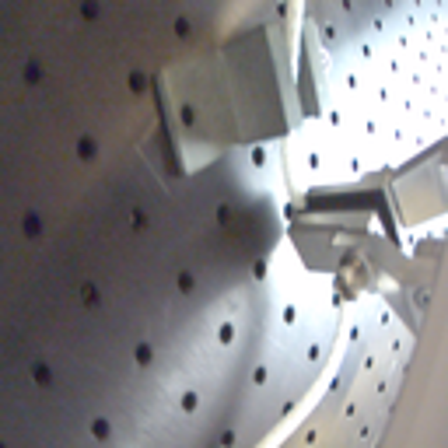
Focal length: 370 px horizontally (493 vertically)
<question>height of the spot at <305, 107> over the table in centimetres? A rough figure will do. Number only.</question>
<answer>2</answer>
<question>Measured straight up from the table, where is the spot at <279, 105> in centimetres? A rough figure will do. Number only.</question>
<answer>3</answer>
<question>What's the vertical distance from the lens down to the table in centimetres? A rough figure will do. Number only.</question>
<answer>11</answer>
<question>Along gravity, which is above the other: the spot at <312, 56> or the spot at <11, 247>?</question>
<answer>spot at <312, 56></answer>
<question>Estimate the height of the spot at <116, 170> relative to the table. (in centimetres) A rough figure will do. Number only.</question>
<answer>0</answer>
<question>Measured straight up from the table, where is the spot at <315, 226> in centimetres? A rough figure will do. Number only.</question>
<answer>3</answer>
